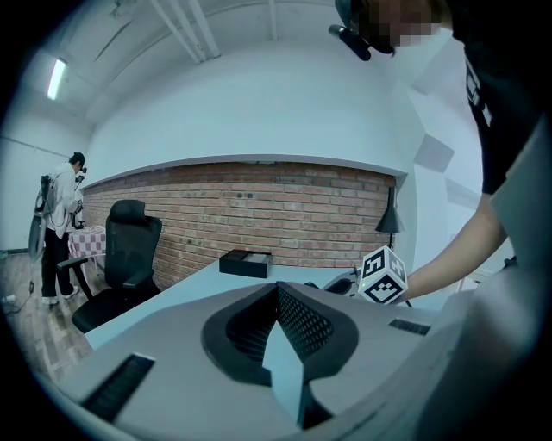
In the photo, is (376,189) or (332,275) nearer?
(332,275)

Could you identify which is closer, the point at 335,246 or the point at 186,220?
the point at 335,246

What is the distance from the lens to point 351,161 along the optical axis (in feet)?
2.173

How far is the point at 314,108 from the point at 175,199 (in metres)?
1.205

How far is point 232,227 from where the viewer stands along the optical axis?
0.836m

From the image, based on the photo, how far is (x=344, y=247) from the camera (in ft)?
2.542

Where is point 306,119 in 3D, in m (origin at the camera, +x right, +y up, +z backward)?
(0.186, 0.613, -0.675)

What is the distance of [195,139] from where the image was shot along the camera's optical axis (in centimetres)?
72.5

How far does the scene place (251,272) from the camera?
0.611m

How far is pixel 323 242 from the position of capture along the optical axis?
2.583 feet

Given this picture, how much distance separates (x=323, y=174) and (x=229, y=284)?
32.39 inches

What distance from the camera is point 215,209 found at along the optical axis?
2.781ft

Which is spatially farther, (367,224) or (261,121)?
(367,224)

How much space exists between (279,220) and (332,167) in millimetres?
495

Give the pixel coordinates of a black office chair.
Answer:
[130, 249]

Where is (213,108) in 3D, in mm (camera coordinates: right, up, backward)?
(-456, 798, -721)

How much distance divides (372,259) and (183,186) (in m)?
1.172

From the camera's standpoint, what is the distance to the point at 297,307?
78 millimetres

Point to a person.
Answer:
(59, 224)
